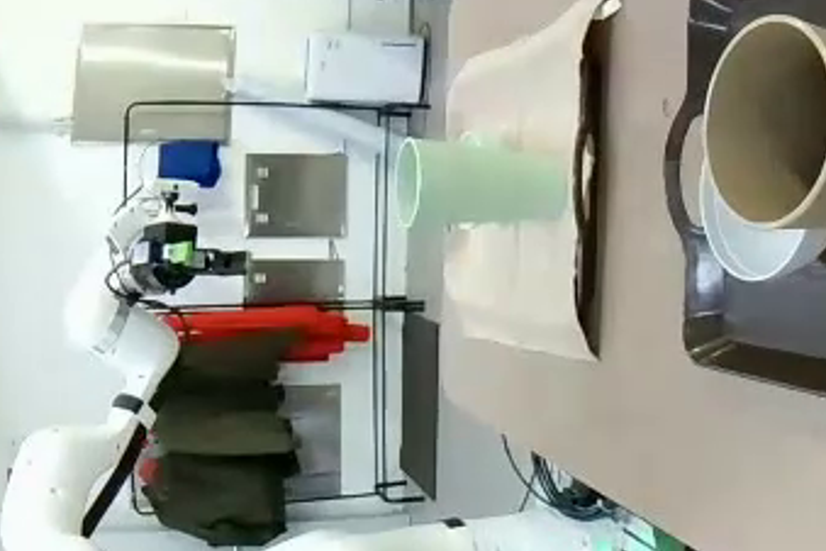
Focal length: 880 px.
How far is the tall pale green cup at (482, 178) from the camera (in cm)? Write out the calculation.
Actual size ≈ 8.0 cm
Edges: (480, 139), (485, 222)
Size in the image = √((485 − 480)² + (222 − 139)²) = 83 px
Distance = focal length × actual size ÷ size in the image = 880 × 8.0 ÷ 83 = 84.8 cm
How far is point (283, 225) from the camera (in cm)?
426.9
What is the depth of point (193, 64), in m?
3.98
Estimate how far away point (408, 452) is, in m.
4.58
